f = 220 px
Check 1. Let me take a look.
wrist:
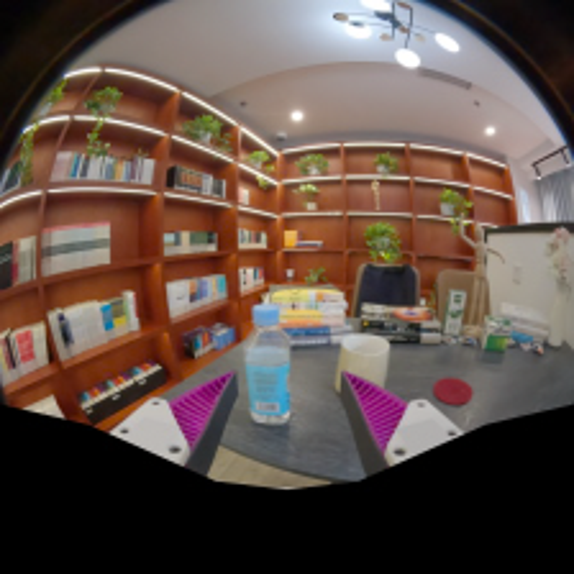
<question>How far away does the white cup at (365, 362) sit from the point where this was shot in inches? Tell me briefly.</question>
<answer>The depth is 11.8 inches.</answer>
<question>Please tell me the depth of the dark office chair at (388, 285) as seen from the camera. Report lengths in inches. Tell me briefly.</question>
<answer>Looks like 43.5 inches.</answer>
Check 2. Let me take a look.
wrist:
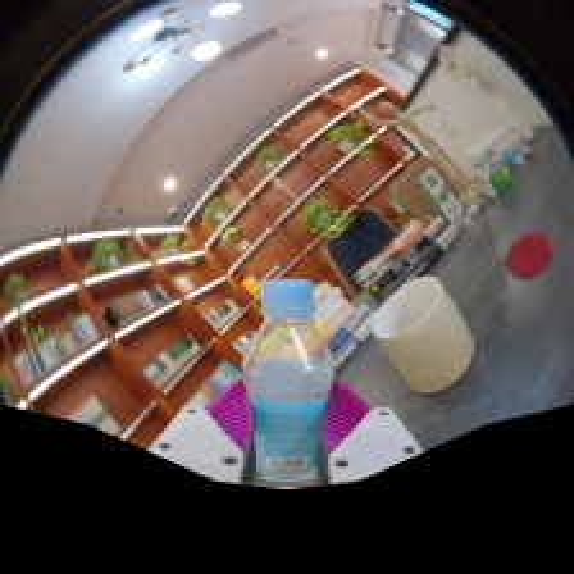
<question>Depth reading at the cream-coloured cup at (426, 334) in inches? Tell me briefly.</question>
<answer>5.8 inches, roughly.</answer>
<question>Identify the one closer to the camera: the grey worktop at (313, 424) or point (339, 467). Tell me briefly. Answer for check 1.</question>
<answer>The closer one is point (339, 467).</answer>
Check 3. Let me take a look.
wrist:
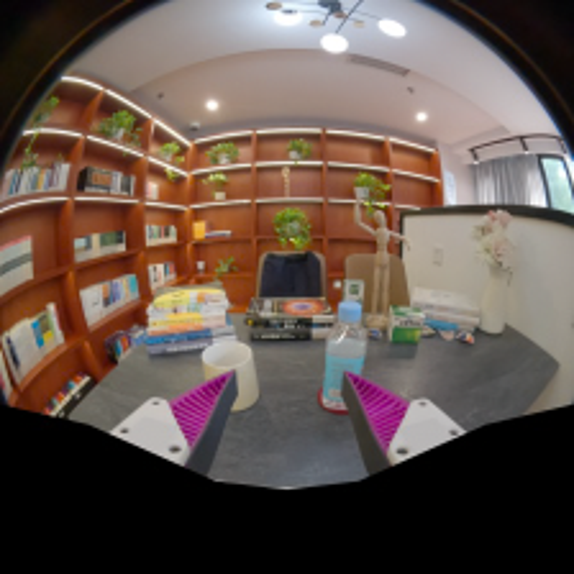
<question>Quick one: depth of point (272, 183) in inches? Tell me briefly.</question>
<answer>Close to 94.7 inches.</answer>
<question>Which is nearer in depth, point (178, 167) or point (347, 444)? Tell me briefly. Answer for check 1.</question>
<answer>Point (347, 444), it seems.</answer>
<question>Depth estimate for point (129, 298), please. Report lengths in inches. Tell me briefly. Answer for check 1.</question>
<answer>I'd estimate 44.8 inches.</answer>
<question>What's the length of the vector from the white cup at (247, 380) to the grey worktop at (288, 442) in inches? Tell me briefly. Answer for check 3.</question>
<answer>Somewhere around 4.3 inches.</answer>
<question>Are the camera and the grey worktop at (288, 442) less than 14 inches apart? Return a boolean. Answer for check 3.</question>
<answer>True</answer>
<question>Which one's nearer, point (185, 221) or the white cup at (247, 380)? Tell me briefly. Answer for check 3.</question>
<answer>The white cup at (247, 380), it seems.</answer>
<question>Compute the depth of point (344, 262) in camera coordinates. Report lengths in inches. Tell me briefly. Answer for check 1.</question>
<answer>99.1 inches.</answer>
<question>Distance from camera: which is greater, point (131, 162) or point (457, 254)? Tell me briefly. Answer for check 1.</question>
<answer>It's point (457, 254).</answer>
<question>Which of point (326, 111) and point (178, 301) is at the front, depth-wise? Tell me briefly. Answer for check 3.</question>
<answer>Going with point (178, 301).</answer>
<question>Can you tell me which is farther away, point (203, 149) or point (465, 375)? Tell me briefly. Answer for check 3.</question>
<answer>Point (203, 149) is the more distant one.</answer>
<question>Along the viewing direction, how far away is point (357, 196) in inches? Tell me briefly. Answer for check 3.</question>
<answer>88.9 inches or so.</answer>
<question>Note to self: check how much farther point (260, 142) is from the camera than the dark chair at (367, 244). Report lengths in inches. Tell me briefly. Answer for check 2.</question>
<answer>By about 46.4 inches.</answer>
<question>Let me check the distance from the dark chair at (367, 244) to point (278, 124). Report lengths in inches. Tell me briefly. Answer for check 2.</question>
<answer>roughly 79.6 inches</answer>
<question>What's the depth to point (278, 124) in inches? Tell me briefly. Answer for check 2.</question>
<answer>Maybe 80.9 inches.</answer>
